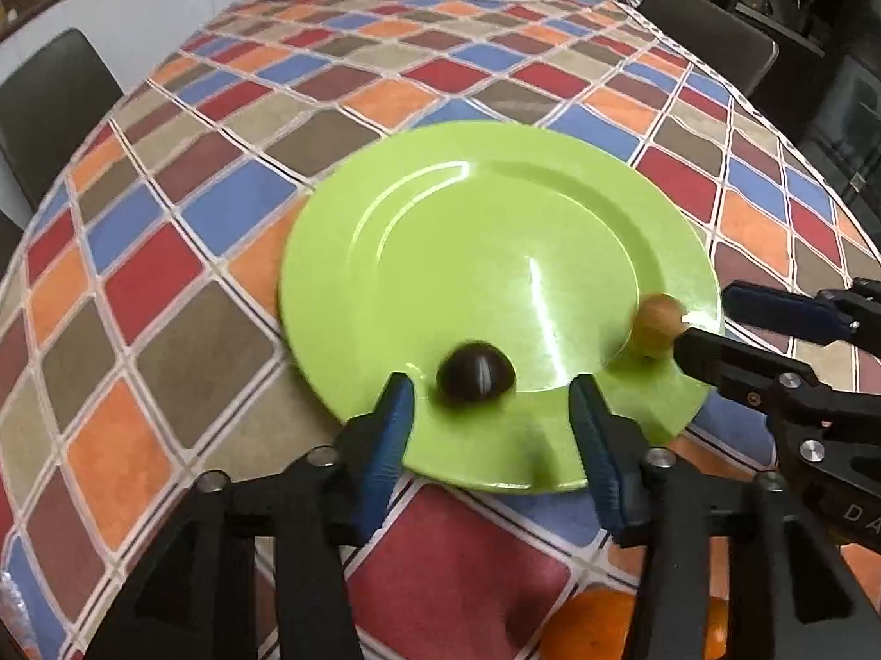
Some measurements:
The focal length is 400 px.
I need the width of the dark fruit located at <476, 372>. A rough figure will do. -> Roughly 1 inch.
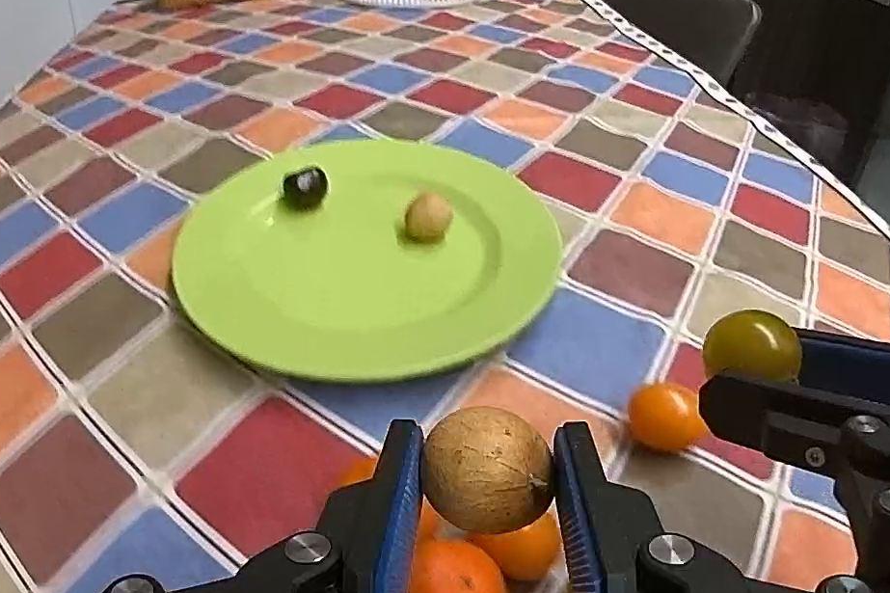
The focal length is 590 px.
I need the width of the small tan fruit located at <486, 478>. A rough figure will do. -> Roughly 1 inch.
